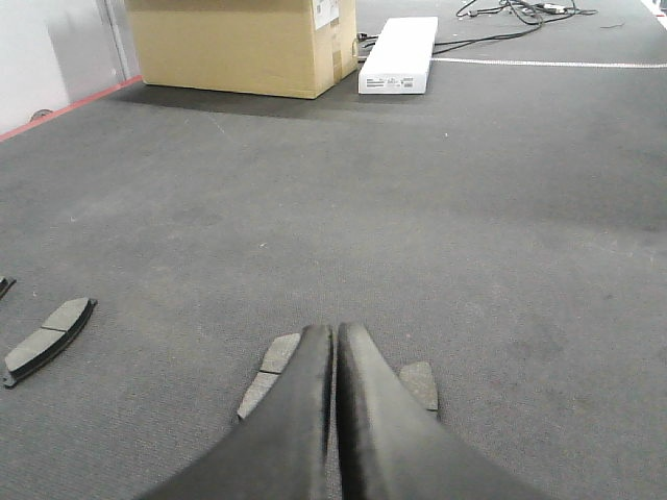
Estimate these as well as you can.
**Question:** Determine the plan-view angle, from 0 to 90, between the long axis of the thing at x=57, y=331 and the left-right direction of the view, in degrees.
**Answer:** 68 deg

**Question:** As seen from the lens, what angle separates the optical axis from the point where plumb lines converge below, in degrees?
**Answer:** 56 deg

